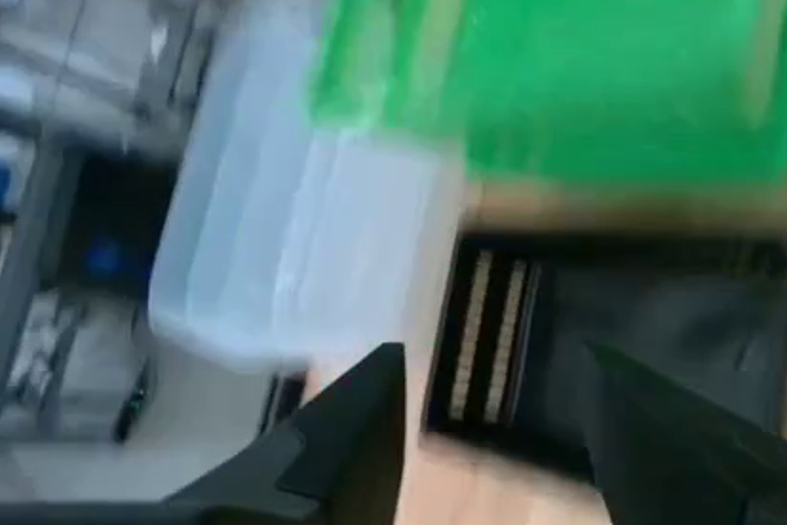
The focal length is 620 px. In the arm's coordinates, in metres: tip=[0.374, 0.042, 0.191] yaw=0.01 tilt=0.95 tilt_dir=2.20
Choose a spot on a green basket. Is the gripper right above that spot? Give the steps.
Green basket: at (643, 58)
Spot straight below the gripper: (770, 444)
Error right in the image ≈ 0.007 m, ignoring height (the point only appears left of the landing spot because of the viewpoint)
Error up in the image ≈ 0.118 m
Image right, in the arm's axes = (cos(yaw), sin(yaw)) = (cos(0.01), sin(0.01)) = (1.000, 0.010)
Image up, in the arm's axes = (-sin(yaw), cos(yaw)) = (-0.010, 1.000)
Move = error right × image right + error up × image up = 0.007 × (1.000, 0.010) + 0.118 × (-0.010, 1.000) = (0.006, 0.118) m
Goal = tip + move = (0.374, 0.042) + (0.006, 0.118) = (0.380, 0.160) m
Distance to move = √(0.006² + 0.118²) = 0.118 m
Lined up (within 0.02 m)? 0.118 ≥ 0.02, so no
